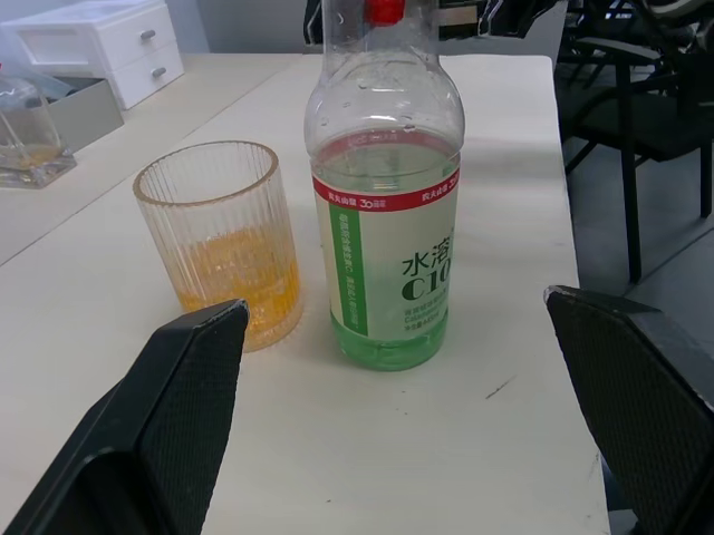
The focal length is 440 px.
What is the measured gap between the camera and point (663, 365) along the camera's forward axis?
0.210 feet

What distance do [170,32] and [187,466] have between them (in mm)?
739

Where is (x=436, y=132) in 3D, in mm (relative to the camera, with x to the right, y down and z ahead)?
(30, -48, 159)

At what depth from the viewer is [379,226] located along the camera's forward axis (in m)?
0.173

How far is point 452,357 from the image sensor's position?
0.226 m

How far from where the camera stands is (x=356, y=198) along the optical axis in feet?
0.556

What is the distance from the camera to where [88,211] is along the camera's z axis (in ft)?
1.256

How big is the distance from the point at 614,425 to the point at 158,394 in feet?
0.245

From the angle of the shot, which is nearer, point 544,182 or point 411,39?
point 411,39

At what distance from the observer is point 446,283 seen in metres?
0.209

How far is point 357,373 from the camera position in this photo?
22.3cm

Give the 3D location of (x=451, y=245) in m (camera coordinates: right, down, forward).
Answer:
(0.044, -0.009, 0.199)

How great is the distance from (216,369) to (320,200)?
11.4cm

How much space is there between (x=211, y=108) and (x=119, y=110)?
107 mm

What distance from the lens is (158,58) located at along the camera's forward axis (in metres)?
0.630

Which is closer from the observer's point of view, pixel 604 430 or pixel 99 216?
pixel 604 430

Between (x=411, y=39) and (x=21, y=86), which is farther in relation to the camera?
(x=21, y=86)
